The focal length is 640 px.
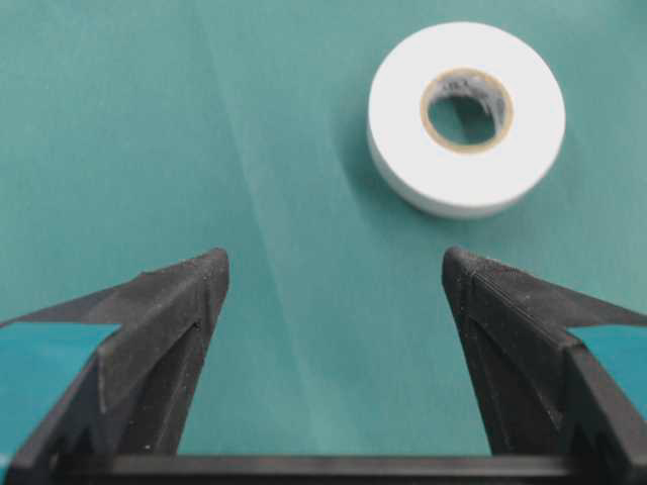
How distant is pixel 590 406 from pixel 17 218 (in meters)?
0.24

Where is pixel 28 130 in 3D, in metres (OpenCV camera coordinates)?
(-0.121, -0.045, 0.272)

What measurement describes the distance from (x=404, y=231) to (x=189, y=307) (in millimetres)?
138

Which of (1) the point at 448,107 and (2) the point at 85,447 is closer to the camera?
(2) the point at 85,447

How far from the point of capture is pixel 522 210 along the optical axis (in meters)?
0.26

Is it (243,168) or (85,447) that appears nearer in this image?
(85,447)

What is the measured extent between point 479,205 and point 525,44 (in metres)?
0.07

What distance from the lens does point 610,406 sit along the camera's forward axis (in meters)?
0.09

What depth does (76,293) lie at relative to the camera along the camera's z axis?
0.835 feet

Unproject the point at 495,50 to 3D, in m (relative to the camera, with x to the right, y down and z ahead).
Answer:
(0.072, -0.074, 0.254)

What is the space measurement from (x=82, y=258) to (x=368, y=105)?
0.13 meters

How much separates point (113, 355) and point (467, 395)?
0.562ft

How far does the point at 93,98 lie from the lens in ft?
0.90

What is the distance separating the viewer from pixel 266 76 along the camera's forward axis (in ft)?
0.91

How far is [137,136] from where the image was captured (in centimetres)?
27.1

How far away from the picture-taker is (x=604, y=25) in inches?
10.98

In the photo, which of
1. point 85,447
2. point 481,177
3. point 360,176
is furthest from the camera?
point 360,176

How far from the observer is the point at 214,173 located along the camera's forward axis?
266 mm

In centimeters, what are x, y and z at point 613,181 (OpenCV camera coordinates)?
(12.2, -2.3, 26.1)

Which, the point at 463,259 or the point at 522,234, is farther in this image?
the point at 522,234

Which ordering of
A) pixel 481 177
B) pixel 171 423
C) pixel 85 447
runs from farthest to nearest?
pixel 481 177
pixel 171 423
pixel 85 447

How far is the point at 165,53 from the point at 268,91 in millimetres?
49

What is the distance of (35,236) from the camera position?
0.855 ft
